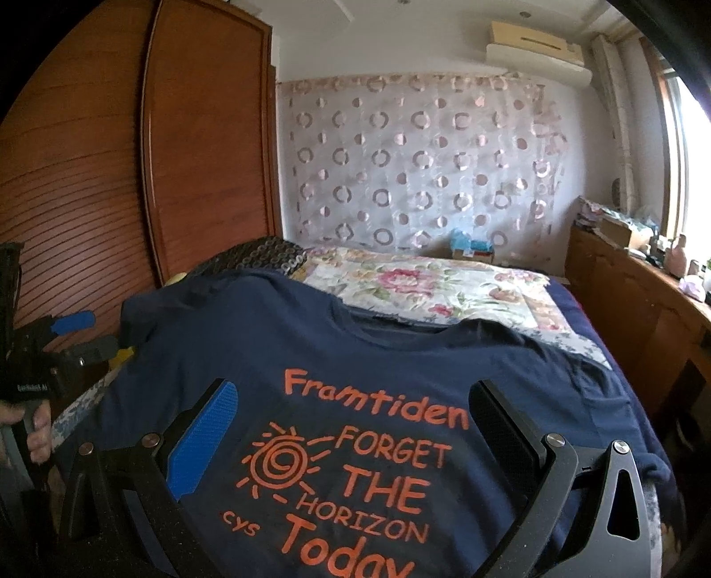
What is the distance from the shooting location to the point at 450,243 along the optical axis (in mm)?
1931

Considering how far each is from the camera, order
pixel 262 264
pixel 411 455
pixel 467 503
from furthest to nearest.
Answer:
pixel 262 264, pixel 411 455, pixel 467 503

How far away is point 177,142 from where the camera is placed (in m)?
0.691

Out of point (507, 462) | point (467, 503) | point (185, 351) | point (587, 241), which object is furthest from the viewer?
point (587, 241)

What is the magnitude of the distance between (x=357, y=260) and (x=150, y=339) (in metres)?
1.233

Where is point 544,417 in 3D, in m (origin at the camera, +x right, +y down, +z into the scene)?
(0.199, 0.122, 0.219)

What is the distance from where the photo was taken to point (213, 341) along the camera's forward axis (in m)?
0.313

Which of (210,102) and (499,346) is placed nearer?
(499,346)

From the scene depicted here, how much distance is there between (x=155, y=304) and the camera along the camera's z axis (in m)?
0.364

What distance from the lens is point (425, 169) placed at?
5.957 ft

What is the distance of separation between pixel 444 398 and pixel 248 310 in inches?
11.02

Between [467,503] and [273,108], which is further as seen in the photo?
[273,108]

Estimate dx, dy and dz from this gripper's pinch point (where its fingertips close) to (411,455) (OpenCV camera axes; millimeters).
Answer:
(48, 99, 82)

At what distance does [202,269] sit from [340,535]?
0.510 m

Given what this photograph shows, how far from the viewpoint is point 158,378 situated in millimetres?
256

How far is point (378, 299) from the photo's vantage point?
1067 mm

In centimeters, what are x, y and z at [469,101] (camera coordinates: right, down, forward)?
(82.1, -143.4, 146.3)

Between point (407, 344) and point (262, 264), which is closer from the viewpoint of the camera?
point (407, 344)

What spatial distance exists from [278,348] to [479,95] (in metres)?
2.124

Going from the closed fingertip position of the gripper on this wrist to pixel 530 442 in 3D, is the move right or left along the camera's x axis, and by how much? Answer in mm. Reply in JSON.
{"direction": "right", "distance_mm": 52}

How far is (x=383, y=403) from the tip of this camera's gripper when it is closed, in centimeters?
15.9

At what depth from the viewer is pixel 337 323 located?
1.351ft

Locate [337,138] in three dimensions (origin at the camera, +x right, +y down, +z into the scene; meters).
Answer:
(-0.135, -1.267, 1.878)

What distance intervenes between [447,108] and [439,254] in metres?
1.152

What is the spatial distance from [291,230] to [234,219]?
4.283 ft

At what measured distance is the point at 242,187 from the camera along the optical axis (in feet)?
3.579

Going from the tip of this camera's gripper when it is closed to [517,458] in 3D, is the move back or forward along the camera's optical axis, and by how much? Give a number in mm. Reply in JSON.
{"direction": "back", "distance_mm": 63}
